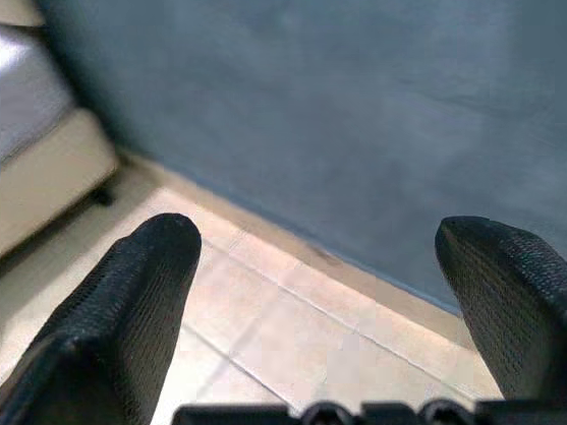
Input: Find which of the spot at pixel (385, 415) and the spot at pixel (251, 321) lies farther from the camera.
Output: The spot at pixel (251, 321).
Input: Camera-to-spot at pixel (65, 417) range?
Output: About 6.5 cm.
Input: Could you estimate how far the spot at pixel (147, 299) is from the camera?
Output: About 6.7 cm.
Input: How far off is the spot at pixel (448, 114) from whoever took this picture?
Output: About 41.5 cm.
